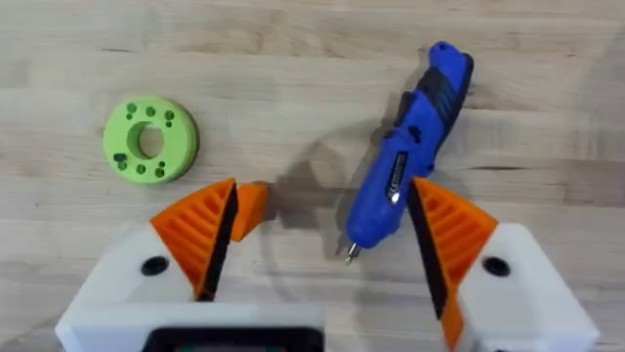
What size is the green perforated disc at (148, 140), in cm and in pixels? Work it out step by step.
True size ~ 9.0 cm
Edges: (104, 140), (197, 140)
Size in the image = 197 - 104 = 93 px
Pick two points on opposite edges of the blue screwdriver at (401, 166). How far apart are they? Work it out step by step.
True size ~ 19.7 cm
Edges: (365, 247), (455, 49)
Size in the image = sqrt((455 - 365)**2 + (247 - 49)**2) = 217 px
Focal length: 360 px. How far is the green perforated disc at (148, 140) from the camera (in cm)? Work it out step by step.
Depth = focal length * true size / size in the image = 360 * 9.0 / 93 = 34.8 cm
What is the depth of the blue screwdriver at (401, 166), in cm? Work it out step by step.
Depth = focal length * true size / size in the image = 360 * 19.7 / 217 = 32.7 cm
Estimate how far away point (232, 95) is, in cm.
36.6
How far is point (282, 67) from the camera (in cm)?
36.3
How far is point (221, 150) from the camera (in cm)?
36.8
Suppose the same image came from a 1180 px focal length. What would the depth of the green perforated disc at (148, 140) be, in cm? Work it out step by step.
Depth = focal length * true size / size in the image = 1180 * 9.0 / 93 = 114.2 cm
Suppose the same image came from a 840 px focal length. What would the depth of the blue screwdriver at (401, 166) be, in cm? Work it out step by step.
Depth = focal length * true size / size in the image = 840 * 19.7 / 217 = 76.3 cm
